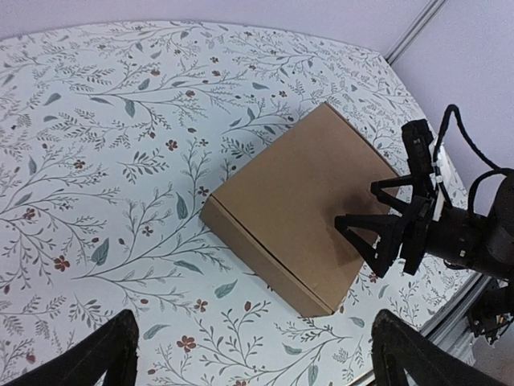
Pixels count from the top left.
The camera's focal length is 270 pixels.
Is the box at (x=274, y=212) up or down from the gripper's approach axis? down
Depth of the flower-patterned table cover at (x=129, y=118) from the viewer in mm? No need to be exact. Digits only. 354
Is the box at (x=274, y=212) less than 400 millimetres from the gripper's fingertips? Yes.
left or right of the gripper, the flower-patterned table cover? left
